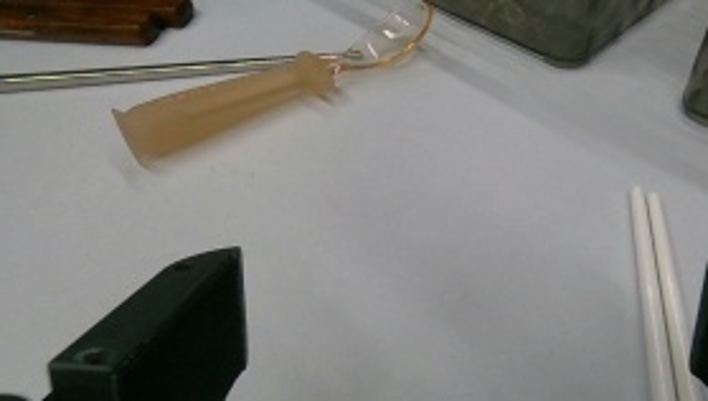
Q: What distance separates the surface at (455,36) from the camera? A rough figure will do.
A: ~24 centimeters
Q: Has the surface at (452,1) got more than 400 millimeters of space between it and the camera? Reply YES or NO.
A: NO
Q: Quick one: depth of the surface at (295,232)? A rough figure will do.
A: ~18 centimeters
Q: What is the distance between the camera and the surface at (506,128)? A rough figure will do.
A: ~20 centimeters
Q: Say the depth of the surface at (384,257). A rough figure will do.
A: ~17 centimeters
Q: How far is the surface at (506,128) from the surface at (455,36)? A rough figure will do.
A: ~6 centimeters
